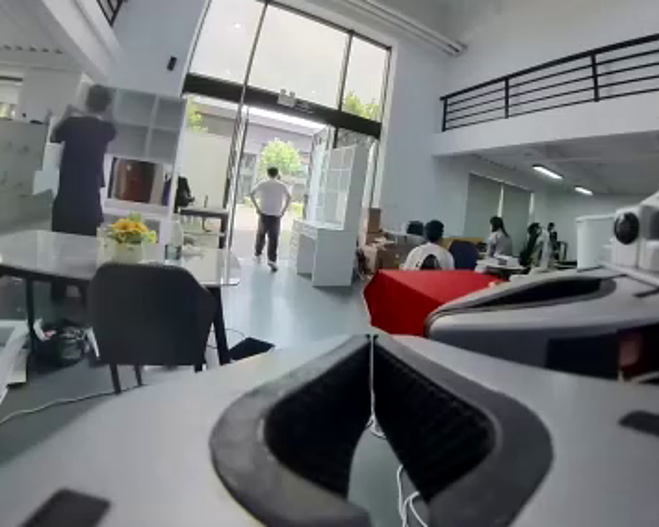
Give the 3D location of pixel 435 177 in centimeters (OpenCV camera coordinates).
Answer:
(209.4, -166.5, 509.0)

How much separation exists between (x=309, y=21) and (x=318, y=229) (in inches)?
148.58

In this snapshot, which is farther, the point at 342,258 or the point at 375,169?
the point at 375,169

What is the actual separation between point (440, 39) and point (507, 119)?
2305 millimetres

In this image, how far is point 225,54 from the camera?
11.643ft

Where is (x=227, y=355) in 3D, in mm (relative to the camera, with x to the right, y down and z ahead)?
(-416, 384, 1155)

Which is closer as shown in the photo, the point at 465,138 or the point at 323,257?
the point at 323,257

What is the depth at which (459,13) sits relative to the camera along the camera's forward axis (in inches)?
151.63

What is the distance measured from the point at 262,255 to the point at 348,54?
393.9 centimetres

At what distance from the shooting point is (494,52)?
3409mm

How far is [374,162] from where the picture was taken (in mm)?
4776

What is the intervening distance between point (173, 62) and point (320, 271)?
364.4 centimetres

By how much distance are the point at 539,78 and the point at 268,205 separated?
4704mm

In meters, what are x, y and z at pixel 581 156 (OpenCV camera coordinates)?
(4.100, -1.534, 3.242)

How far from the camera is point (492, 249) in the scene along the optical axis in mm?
3242

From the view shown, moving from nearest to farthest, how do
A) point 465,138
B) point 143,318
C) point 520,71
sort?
1. point 143,318
2. point 520,71
3. point 465,138

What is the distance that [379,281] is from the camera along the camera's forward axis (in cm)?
151.6

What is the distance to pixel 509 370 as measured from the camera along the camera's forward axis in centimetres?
7.3

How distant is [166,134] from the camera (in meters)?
2.356

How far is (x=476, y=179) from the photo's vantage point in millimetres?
5500

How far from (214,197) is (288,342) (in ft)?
9.576

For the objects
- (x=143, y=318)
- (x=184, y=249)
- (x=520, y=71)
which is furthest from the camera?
(x=520, y=71)

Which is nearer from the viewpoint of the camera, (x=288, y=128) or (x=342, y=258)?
(x=342, y=258)
